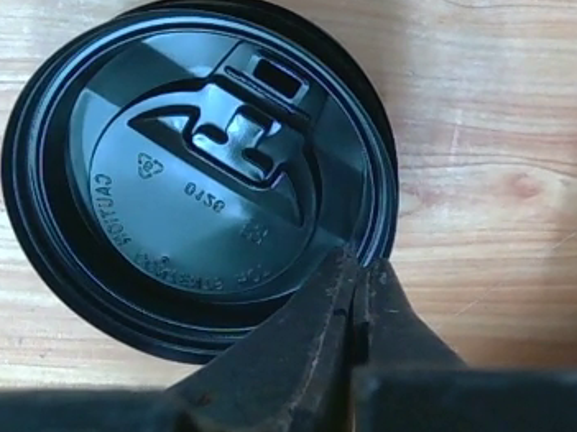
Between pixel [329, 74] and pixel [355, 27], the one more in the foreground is pixel [329, 74].
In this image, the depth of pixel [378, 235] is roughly 17.4 cm.
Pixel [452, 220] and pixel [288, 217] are 5.8 cm apart.
